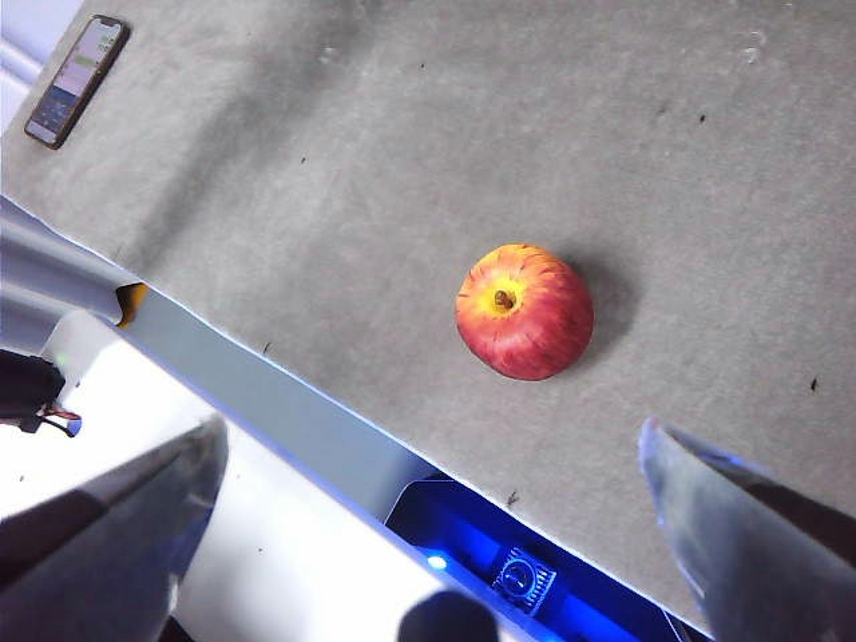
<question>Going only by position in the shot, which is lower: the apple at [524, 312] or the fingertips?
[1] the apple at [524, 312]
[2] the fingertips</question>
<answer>2</answer>
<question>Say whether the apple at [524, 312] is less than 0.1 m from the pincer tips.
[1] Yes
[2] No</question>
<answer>2</answer>
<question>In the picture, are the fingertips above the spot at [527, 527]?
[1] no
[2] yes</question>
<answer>2</answer>
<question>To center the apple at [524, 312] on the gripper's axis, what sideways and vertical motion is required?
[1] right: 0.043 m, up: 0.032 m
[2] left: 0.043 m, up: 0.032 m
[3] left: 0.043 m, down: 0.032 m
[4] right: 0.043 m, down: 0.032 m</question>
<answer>4</answer>
